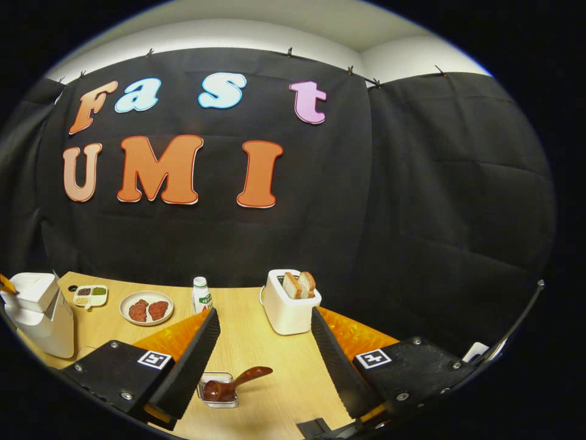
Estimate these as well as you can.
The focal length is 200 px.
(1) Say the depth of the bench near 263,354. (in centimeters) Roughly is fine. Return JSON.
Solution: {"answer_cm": 40}
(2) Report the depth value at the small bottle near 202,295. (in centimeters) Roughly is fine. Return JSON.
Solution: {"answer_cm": 45}
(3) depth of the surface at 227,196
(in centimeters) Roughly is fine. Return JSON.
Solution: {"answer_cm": 73}
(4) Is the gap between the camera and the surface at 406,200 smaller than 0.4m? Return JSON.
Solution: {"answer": false}
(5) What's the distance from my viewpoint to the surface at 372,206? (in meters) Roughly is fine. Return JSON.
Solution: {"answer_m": 0.93}
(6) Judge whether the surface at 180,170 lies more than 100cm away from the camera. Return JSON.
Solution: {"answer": false}
